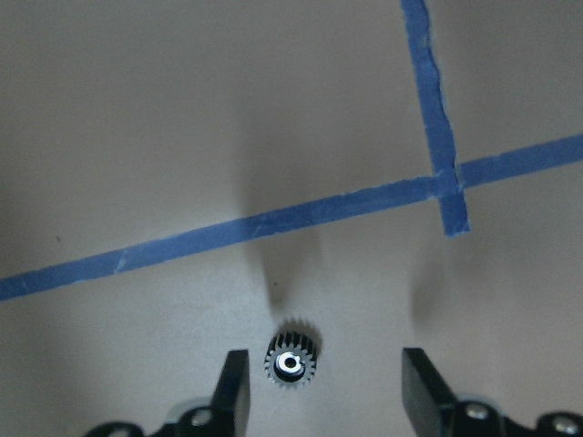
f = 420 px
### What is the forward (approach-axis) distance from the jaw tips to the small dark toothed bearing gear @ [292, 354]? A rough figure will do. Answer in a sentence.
The gripper's remaining advance to be level with the small dark toothed bearing gear @ [292, 354] is 0.02 metres.

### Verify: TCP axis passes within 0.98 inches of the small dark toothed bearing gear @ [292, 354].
Yes

